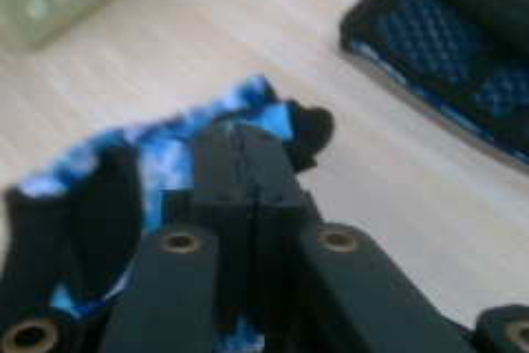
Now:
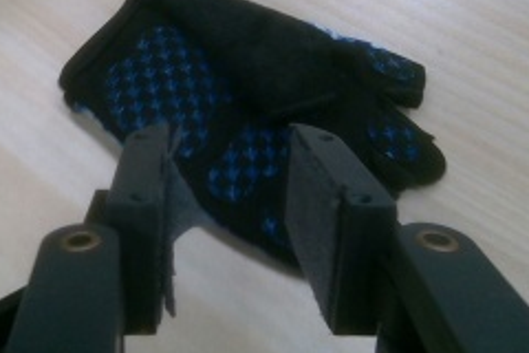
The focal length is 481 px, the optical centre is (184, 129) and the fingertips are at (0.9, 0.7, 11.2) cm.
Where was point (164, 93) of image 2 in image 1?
[428, 37]
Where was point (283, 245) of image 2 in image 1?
out of view
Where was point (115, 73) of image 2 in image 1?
[386, 22]
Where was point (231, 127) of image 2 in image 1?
[486, 66]
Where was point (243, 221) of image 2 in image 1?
[506, 132]
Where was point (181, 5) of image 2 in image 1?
out of view
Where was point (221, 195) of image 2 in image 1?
[488, 111]
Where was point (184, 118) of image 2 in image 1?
[446, 55]
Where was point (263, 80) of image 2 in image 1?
[518, 31]
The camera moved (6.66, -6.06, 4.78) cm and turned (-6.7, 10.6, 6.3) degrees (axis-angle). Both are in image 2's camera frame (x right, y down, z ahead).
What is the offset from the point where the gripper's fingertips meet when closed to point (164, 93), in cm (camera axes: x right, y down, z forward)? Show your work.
In image 1: (428, 37)
Lens distortion: small
With the camera's turn undone = (428, 37) rotated by (6.7, -10.6, -6.3) degrees = (317, -35)
Parallax in x = 317 - 164 = 153 px
Pixels from centre = 317 - 184 = 133 px
Depth = (focal length × move right - pixels from centre × move ahead) / parallax = (481 × 6.66 - 133 × 4.78) / 153 = (3203.46 - 635.74) / 153 = 2567.72 / 153 = 16.8 cm
Right of the camera = (x - centre x) × depth / focal length = (164 - 184) × 16.8 / 481 = -0.7 cm
Down from the camera = (y - centre y) × depth / focal length = (93 - 129) × 16.8 / 481 = -1.3 cm
Offset = (right, down, depth) - fingertips = (-0.7, -1.3, 16.8) - (0.9, 0.7, 11.2) = (-1.6, -2.0, 5.6) cm
Between the fingers? no
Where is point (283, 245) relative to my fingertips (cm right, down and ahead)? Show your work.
In image 1: out of view, so can't triangulate
Depth ≈ 14.3 cm
Right of the camera = (x - centre x) × depth / focal length = (283 - 184) × 14.3 / 481 = 2.9 cm
Down from the camera = (y - centre y) × depth / focal length = (245 - 129) × 14.3 / 481 = 3.4 cm
Offset = (right, down, depth) - fingertips = (2.9, 3.4, 14.3) - (0.9, 0.7, 11.2) = (2.0, 2.7, 3.1) cm
Between the fingers? no
